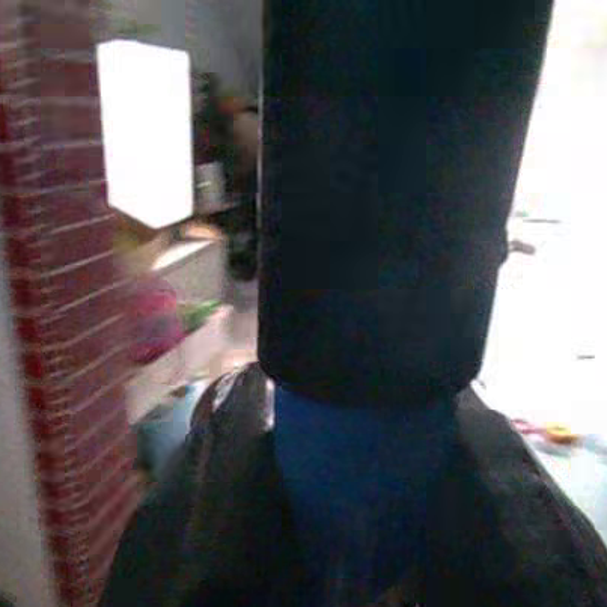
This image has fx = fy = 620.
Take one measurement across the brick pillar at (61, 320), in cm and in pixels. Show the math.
Real size: about 13.5 cm
Edges: (16, 324), (121, 315)
Apparent size = sqrt((121 - 16)^2 + (324 - 315)^2) = 105 px
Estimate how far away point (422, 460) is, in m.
0.07
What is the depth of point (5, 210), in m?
0.73
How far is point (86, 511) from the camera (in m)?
0.90
